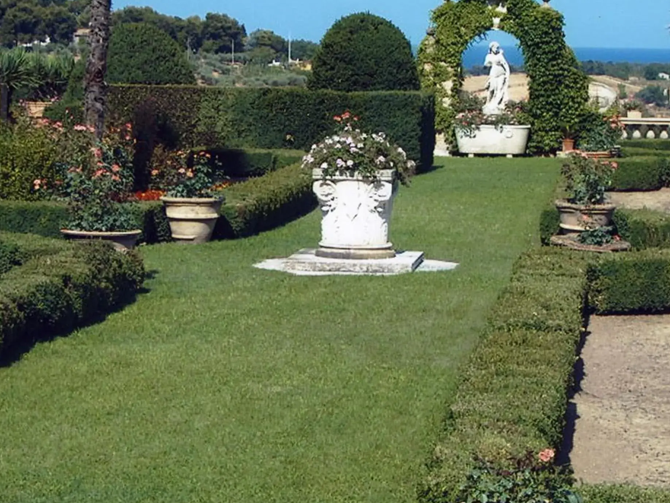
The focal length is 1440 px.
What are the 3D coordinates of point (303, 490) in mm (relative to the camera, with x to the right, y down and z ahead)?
(-184, 1410, 8510)

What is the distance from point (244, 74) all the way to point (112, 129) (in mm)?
47359

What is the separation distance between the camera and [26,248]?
50.2 feet

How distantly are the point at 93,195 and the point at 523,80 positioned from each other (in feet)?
115

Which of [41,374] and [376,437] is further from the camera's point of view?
[41,374]

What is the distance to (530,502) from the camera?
649 centimetres

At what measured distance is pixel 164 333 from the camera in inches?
519

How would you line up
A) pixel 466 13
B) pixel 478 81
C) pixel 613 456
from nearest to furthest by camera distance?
pixel 613 456, pixel 466 13, pixel 478 81

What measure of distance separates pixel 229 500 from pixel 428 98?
22.0 meters

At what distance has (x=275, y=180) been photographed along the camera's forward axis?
2259cm

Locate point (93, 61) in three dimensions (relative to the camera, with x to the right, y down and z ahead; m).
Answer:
(-3.50, -2.76, 21.35)

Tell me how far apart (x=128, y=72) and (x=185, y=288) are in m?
14.5

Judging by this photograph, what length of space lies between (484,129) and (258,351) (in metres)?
20.9

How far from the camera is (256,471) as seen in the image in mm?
8880

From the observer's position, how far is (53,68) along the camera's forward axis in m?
33.9

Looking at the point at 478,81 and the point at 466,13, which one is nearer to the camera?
the point at 466,13

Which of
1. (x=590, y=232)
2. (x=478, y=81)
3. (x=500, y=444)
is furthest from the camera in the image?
(x=478, y=81)

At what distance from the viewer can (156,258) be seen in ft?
58.3

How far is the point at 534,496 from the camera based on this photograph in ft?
21.4

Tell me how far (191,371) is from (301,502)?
3.55 meters

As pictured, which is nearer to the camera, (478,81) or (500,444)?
(500,444)

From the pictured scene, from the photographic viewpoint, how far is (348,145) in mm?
16823

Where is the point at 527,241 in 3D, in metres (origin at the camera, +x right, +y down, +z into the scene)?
(2.63, -0.14, 19.71)
